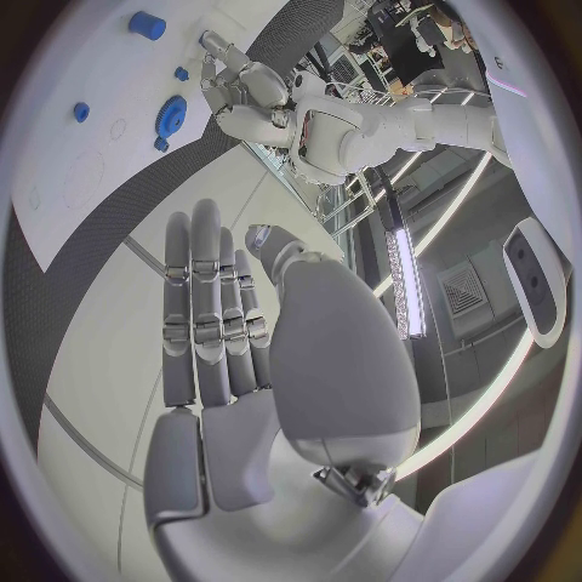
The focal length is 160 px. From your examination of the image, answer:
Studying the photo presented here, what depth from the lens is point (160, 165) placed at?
0.790 feet

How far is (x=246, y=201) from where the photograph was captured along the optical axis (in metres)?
1.240

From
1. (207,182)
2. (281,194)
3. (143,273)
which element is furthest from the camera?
(281,194)

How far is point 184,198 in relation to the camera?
1.020m

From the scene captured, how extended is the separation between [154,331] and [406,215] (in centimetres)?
398.2

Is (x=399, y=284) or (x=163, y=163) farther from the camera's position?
(x=399, y=284)

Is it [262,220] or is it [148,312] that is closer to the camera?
[148,312]

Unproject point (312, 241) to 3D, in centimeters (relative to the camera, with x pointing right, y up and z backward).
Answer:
(24.9, 37.4, -149.0)

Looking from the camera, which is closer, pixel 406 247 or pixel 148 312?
pixel 406 247

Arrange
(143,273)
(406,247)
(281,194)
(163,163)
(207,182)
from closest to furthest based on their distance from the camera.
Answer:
1. (163,163)
2. (406,247)
3. (143,273)
4. (207,182)
5. (281,194)

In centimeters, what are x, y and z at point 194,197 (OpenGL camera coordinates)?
(-69.4, 58.0, -105.3)

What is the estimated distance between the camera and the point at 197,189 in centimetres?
106.0

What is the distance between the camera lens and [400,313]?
520 millimetres

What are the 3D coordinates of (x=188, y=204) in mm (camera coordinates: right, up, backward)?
(-729, 528, -1035)

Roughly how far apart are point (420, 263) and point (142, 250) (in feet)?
10.096

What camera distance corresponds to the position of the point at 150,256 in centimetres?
91.5

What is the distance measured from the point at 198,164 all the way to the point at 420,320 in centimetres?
84.9

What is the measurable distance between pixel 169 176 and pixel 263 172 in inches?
47.03

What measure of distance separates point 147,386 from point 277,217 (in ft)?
4.880

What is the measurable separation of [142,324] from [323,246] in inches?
63.13

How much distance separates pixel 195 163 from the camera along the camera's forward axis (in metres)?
0.394

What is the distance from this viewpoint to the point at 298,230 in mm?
1442

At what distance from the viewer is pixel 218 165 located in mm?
1129
